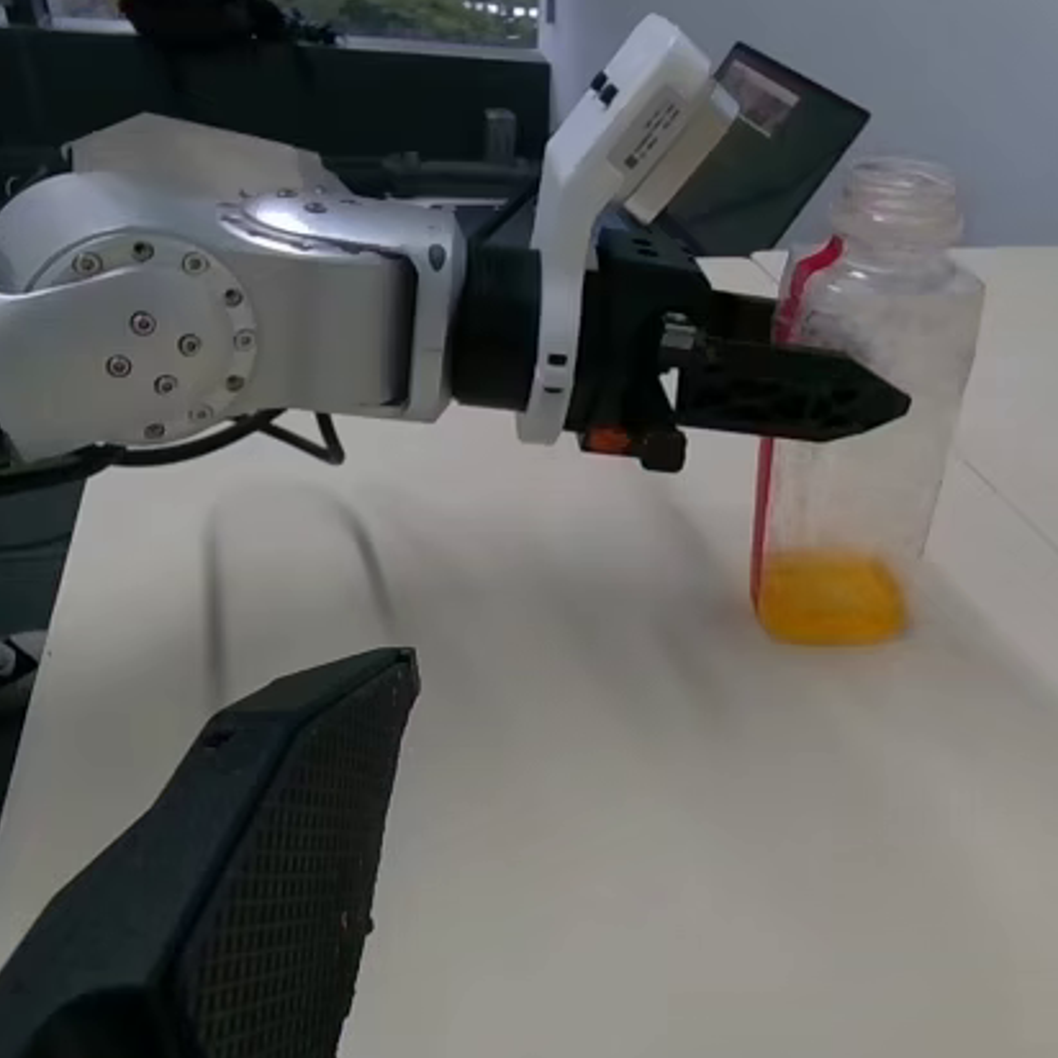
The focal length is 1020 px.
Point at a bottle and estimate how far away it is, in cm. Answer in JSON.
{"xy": [882, 299], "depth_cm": 28.5}
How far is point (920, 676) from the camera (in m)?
0.36
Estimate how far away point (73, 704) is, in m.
0.32
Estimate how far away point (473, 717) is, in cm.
32.6
